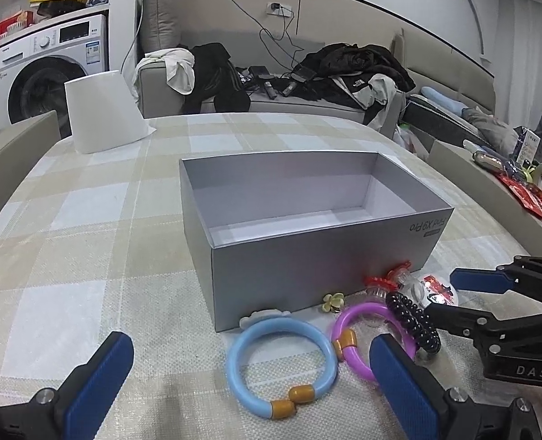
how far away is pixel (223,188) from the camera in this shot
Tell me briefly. The camera depth at pixel (223,188) is 20.5 centimetres.
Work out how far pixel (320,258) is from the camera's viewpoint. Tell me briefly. The distance from the camera to pixel (320,258) is 14.2 centimetres.
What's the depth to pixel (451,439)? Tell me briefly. The camera sees pixel (451,439) at a depth of 4.0 centimetres.
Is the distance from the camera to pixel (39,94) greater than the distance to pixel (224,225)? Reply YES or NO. YES.
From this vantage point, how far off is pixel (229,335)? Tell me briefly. The distance from the camera to pixel (229,335) is 14.5 centimetres.
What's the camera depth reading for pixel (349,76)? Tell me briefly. Looking through the camera, pixel (349,76) is about 134.4 centimetres away.
